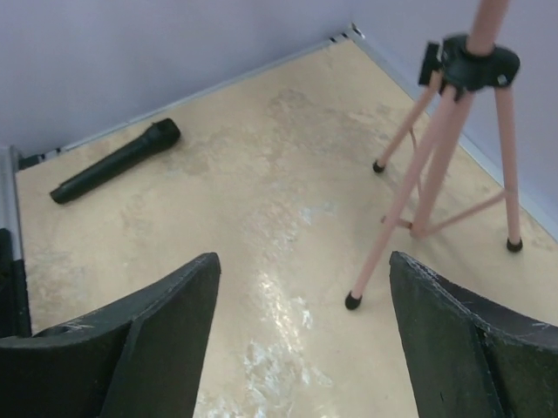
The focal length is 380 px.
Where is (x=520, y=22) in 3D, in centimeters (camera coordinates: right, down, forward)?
(31.0, -24.0, 46.2)

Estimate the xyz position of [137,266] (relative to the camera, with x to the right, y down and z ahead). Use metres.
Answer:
(-0.209, 0.085, 0.576)

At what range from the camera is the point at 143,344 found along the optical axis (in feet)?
0.266

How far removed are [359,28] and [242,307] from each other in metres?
0.648

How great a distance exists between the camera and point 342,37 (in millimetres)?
830

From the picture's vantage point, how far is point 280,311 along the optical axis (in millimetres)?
506

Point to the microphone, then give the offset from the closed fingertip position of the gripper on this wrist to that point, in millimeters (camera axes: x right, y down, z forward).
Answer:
(113,160), offset (-286, -109, 510)

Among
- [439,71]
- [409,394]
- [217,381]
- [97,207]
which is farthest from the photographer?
[97,207]

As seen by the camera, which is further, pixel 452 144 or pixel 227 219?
pixel 227 219

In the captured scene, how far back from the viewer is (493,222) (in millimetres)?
528

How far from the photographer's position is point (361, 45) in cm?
78.3

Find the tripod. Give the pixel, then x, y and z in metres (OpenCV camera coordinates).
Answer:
(477,64), at (0.147, -0.107, 0.270)

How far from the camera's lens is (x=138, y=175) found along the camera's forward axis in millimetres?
672

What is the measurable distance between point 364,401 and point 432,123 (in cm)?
32.4

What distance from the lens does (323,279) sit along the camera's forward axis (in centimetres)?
52.1

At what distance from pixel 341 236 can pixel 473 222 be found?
0.195 metres

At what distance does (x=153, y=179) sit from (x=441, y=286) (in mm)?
621

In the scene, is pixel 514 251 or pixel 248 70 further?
pixel 248 70

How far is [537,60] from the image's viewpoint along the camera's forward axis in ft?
1.509
